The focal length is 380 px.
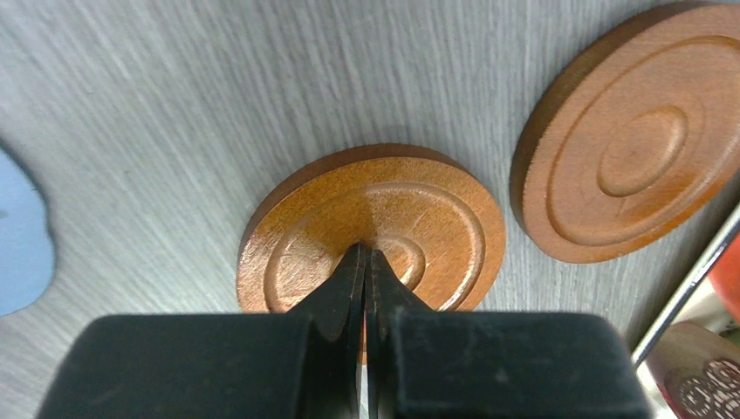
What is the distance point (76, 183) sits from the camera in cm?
11.3

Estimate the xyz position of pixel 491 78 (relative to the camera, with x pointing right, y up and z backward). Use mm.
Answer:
(41, 44, -127)

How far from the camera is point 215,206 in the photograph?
12.8 centimetres

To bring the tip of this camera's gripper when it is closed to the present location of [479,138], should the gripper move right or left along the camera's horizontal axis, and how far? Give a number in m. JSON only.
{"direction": "right", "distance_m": 0.043}

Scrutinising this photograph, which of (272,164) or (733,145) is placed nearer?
(272,164)

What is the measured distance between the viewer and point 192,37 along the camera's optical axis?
0.327 feet

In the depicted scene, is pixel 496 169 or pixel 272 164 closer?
pixel 272 164

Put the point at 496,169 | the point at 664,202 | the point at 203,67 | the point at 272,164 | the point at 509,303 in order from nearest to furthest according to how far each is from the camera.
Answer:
the point at 203,67 → the point at 272,164 → the point at 496,169 → the point at 664,202 → the point at 509,303

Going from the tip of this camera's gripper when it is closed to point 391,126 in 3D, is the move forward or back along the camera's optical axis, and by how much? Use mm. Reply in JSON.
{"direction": "back", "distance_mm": 22}

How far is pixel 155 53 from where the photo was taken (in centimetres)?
10.0

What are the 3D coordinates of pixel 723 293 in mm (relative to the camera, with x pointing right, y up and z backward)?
(196, -46, -207)

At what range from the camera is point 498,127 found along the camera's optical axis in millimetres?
138

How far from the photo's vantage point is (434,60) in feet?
0.39

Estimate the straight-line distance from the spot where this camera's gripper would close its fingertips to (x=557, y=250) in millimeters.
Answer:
88

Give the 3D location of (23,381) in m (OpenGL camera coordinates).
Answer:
(-0.141, -0.069, -0.152)

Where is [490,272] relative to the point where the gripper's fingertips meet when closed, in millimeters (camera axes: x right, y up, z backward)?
(56, -9, -15)

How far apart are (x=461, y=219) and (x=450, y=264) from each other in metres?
0.02

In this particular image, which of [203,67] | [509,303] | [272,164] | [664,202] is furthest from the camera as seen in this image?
[509,303]

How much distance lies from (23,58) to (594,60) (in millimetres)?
164

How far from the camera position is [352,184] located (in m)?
0.12

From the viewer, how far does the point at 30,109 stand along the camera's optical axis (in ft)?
0.33

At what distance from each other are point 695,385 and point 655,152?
165 mm

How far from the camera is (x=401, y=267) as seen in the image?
0.15 metres

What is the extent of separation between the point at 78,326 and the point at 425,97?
0.15 meters

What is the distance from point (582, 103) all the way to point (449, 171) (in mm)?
51

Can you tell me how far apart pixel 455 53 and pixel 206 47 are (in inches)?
2.90

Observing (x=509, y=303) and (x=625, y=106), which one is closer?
(x=625, y=106)
